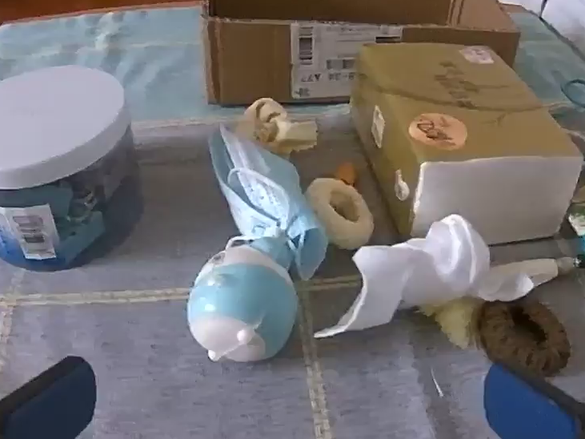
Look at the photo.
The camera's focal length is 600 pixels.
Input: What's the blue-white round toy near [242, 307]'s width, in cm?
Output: 4.5 centimetres
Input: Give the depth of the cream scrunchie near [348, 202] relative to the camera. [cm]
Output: 32.1 centimetres
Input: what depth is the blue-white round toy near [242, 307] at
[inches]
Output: 9.2 inches
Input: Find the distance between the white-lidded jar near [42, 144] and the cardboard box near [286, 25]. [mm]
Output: 182 millimetres
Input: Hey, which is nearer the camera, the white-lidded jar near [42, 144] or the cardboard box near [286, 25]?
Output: the white-lidded jar
